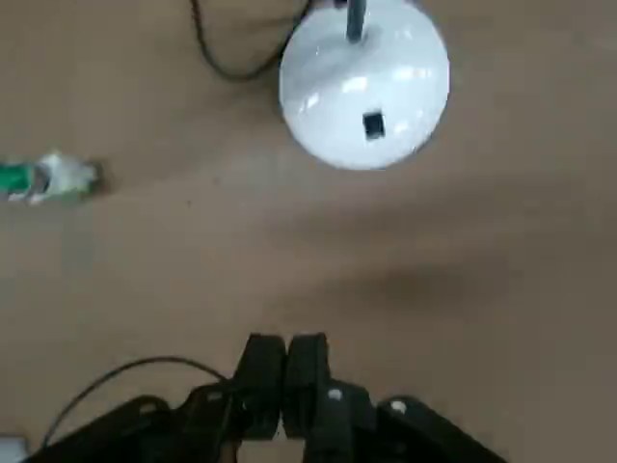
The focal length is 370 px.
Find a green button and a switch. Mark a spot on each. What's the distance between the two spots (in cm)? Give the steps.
Green button: at (13, 177), depth ~ 27.3 cm
Switch: at (372, 124), depth ~ 29.4 cm
Difference in the image plane ~ 27.2 cm
Depth difference = 29.4 - 27.3 = 2.1 cm
Distance = sqrt(difference in the image plane**2 + depth difference**2) = sqrt(27.2**2 + 2.1**2) = 27.3 cm
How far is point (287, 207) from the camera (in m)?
0.337
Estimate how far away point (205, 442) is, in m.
0.081
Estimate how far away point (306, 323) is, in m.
0.355
